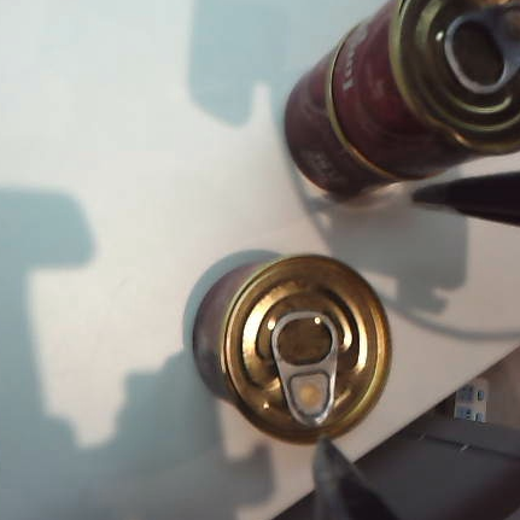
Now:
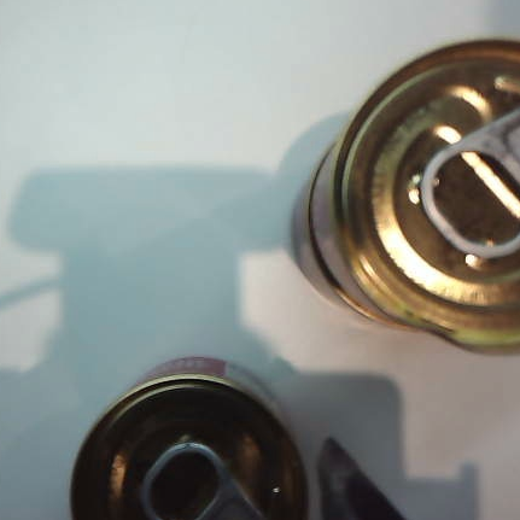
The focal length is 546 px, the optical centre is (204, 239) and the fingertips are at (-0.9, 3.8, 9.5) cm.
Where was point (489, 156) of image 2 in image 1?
[484, 28]
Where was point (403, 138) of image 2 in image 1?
[436, 4]
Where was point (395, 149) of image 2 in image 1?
[430, 11]
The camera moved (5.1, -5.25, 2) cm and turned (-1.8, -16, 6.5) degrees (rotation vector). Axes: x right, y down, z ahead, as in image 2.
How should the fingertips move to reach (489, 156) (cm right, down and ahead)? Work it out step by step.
Same point in image 1: (484, 28)
Lens distortion: small
With the camera's turn undone = (484, 28) rotated by (1.8, 16, -6.5) degrees = (686, -87)
Parallax in y = -87 - 156 = -243 px
Pixels from centre = -87 - 239 = -326 px
Depth = (focal length × move down - pixels from centre × move ahead) / parallax = (546 × (-5.25) - (-326) × 2) / (-243) = (-2866.5 - (-652)) / (-243) = -2214.5 / (-243) = 9.1 cm
Right of the camera = (x - centre x) × depth / focal length = (489 - 204) × 9.1 / 546 = 4.8 cm
Down from the camera = (y - centre y) × depth / focal length = (156 - 239) × 9.1 / 546 = -1.4 cm
From the fingertips = (right, down, depth) - fingertips = (4.8, -1.4, 9.1) - (-0.9, 3.8, 9.5) = (5.7, -5.2, -0.4) cm
If I closed now, would that point be between the fingertips? no
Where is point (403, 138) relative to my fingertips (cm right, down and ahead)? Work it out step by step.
Same point in image 1: (436, 4)
Lens distortion: small
With the camera's turn undone = (436, 4) rotated by (1.8, 16, -6.5) degrees = (614, -100)
Parallax in y = -100 - 138 = -238 px
Pixels from centre = -100 - 239 = -339 px
Depth = (focal length × move down - pixels from centre × move ahead) / parallax = (546 × (-5.25) - (-339) × 2) / (-238) = (-2866.5 - (-678)) / (-238) = -2188.5 / (-238) = 9.2 cm
Right of the camera = (x - centre x) × depth / focal length = (403 - 204) × 9.2 / 546 = 3.4 cm
Down from the camera = (y - centre y) × depth / focal length = (138 - 239) × 9.2 / 546 = -1.7 cm
From the fingertips = (right, down, depth) - fingertips = (3.4, -1.7, 9.2) - (-0.9, 3.8, 9.5) = (4.3, -5.5, -0.3) cm
If I closed now, would that point be between the fingertips? no
